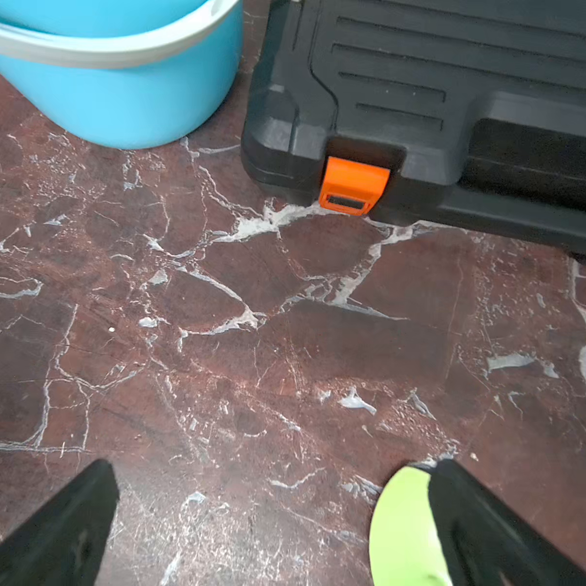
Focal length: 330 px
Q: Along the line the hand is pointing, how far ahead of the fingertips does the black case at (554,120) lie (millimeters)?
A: About 146 millimetres
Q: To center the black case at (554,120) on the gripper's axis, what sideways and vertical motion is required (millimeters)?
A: Right by 160 millimetres, up by 84 millimetres
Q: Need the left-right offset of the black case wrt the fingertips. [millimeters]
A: Right by 160 millimetres
